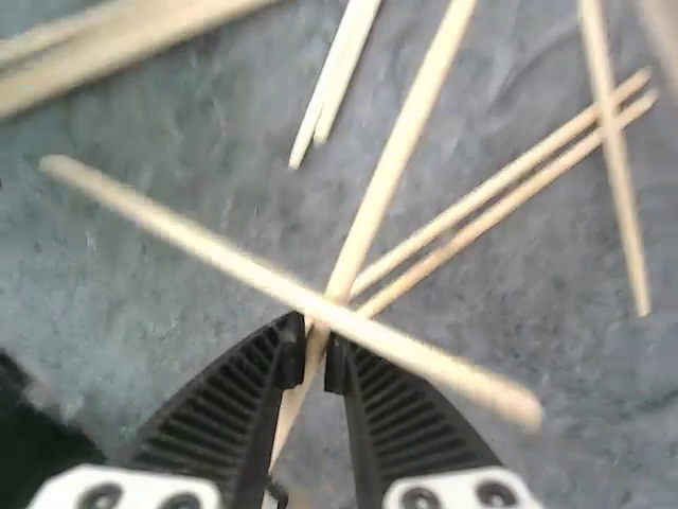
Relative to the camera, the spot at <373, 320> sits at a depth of 21 cm.
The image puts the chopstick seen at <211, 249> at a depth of 20 cm.
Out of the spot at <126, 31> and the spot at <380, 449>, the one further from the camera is the spot at <126, 31>.
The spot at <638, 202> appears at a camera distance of 21 cm.
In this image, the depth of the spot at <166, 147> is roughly 19 cm.
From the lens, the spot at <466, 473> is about 8 cm away.
